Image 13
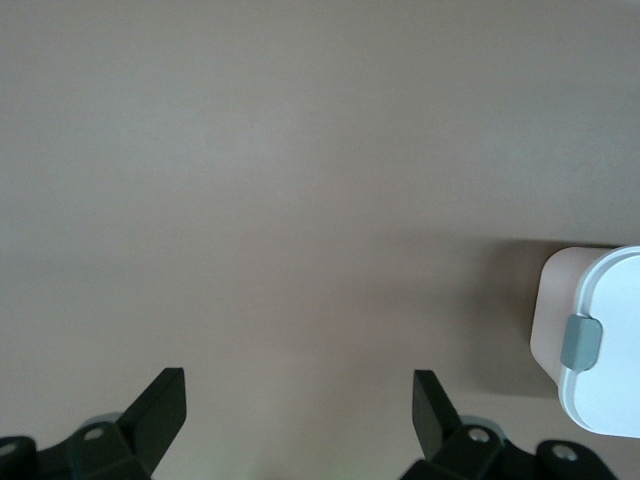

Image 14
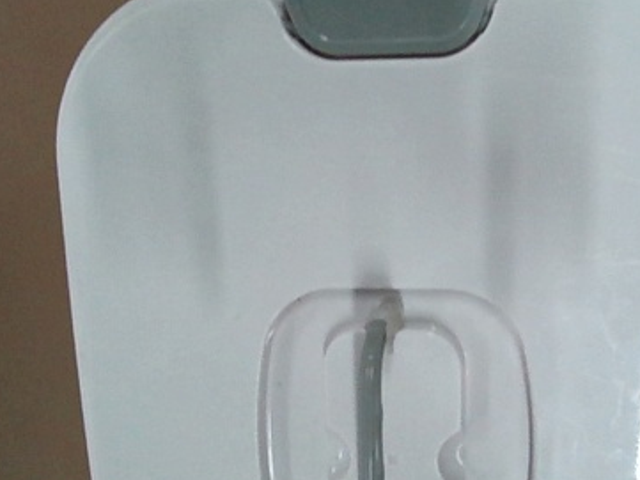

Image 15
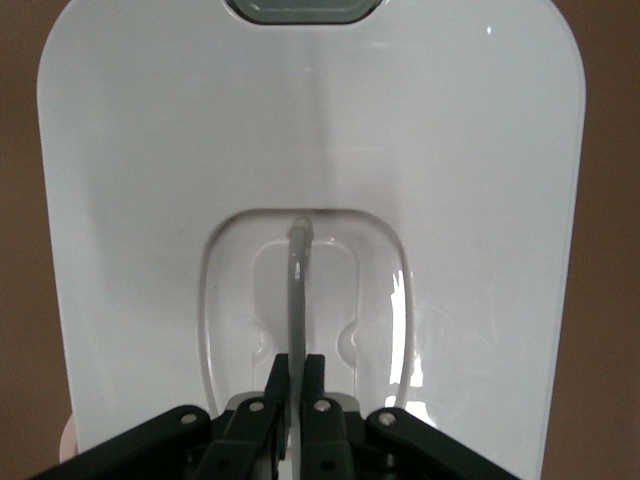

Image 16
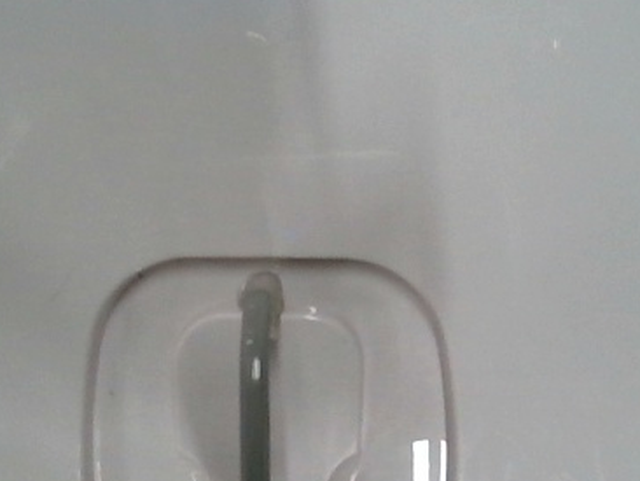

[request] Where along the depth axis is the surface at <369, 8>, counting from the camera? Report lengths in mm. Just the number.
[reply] 158
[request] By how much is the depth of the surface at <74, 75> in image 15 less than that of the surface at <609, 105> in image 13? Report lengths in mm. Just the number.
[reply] 403
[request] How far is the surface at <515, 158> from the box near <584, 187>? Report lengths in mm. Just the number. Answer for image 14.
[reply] 23
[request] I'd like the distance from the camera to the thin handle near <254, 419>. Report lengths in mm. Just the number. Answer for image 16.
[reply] 158
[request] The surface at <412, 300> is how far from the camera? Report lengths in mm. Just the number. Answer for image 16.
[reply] 166
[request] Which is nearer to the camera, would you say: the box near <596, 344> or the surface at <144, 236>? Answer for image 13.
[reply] box near <596, 344>
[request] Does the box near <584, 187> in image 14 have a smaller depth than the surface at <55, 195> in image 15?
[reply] No
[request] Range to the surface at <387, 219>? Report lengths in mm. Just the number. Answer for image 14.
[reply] 224
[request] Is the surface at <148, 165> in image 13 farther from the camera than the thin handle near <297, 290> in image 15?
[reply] Yes
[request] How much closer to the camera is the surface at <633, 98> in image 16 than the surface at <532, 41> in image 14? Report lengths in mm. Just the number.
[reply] 43
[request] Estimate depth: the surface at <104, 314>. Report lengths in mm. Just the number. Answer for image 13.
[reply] 631
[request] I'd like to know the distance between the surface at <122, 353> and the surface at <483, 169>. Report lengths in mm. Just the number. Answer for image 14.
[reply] 142
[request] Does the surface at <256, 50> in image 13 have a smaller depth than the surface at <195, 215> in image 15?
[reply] No
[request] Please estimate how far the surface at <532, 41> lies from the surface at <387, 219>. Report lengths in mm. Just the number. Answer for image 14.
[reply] 70
